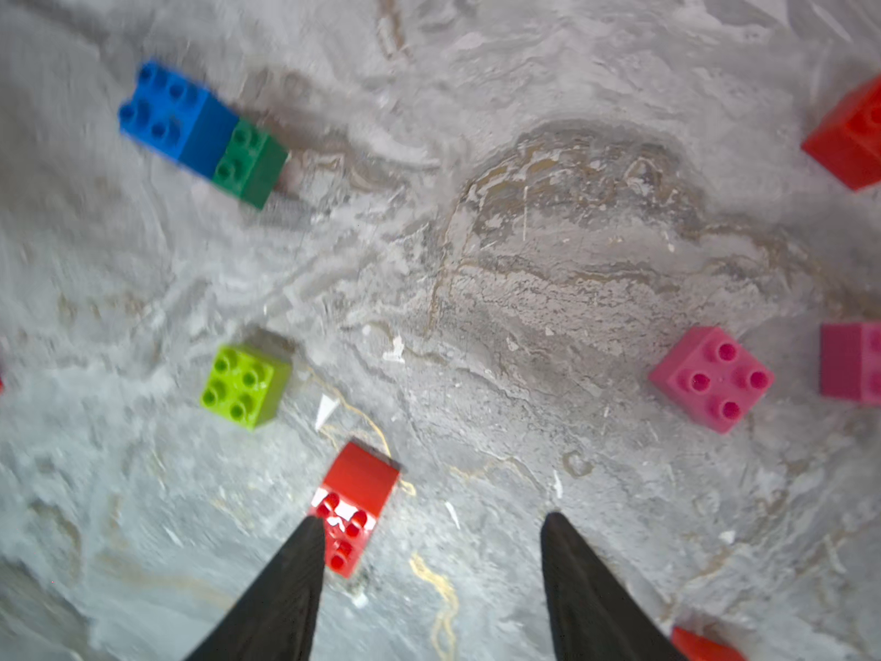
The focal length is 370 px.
If someone pokes the right side of the pink brick at <711, 378> from the camera's perspective, does it slide farther or closer with respect to the half-smooth red brick at <354, 504>? Closer.
For a viewer looking at a mirror reflection of this photo, which item sits on the right-hand side, the pink brick at <711, 378> or the half-smooth red brick at <354, 504>? The half-smooth red brick.
If you cropped rows off the top of the photo one at a time, which of the half-smooth red brick at <354, 504> or the pink brick at <711, 378> would disappear first? The pink brick.
If the image is read out row by row starting from the top, is the half-smooth red brick at <354, 504> reached before the pink brick at <711, 378>? No.
